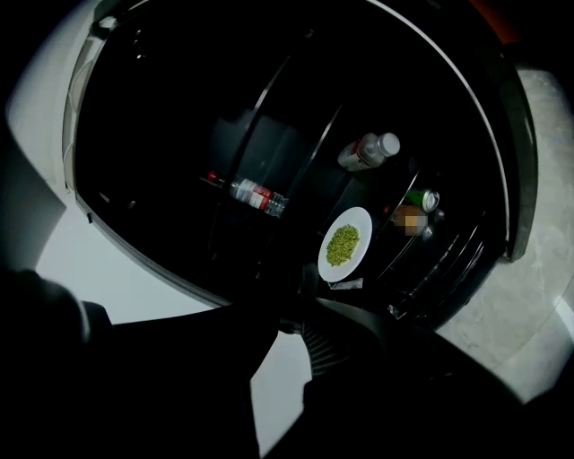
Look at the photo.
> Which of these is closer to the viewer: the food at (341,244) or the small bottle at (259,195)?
food
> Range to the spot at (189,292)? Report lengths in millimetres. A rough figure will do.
141
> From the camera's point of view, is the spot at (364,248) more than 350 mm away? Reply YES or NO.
NO.
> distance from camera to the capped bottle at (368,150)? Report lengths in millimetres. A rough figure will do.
212
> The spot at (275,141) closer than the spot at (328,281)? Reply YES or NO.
NO.
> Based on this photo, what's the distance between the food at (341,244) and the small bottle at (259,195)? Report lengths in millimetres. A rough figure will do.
230
